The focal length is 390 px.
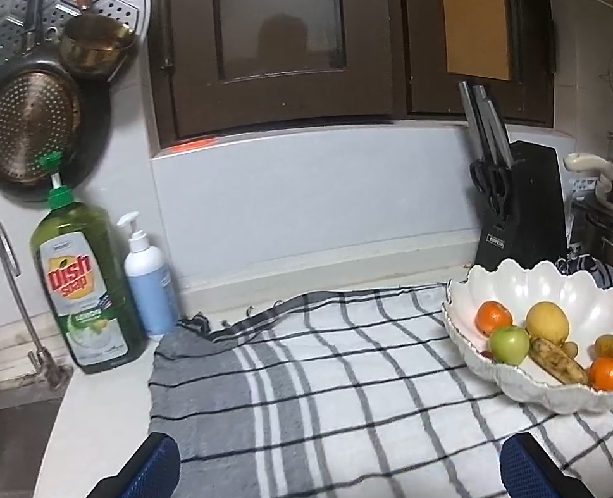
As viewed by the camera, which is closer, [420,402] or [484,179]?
[420,402]

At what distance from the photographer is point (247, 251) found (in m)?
0.596

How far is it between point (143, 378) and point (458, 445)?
0.388m

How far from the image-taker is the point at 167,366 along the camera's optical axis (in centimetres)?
45.8

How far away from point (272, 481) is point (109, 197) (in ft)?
1.441

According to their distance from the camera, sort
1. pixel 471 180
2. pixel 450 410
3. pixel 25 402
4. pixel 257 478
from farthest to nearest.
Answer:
1. pixel 471 180
2. pixel 25 402
3. pixel 450 410
4. pixel 257 478

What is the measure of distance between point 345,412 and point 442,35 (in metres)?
0.641

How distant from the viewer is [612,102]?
59.3 centimetres

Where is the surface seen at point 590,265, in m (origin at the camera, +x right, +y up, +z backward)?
(0.490, -0.005, -0.548)

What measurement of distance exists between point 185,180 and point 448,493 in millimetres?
503

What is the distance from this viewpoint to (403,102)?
0.635 metres

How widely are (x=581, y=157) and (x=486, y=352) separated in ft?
1.139

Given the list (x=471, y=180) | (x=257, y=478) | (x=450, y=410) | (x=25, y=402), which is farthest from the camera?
(x=471, y=180)

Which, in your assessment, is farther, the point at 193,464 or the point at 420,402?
the point at 420,402

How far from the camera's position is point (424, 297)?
55.8cm

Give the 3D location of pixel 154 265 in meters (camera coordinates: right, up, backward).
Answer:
(-0.204, -0.016, -0.497)

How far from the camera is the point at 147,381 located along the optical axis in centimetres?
45.0

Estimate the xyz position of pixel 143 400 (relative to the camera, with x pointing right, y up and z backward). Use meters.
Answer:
(-0.201, -0.174, -0.416)

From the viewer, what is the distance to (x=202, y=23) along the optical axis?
0.515 m

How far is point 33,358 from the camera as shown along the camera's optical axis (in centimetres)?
43.5

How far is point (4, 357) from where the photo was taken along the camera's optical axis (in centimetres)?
51.2

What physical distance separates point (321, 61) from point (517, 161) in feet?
1.080

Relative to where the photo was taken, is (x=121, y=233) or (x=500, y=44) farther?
(x=500, y=44)
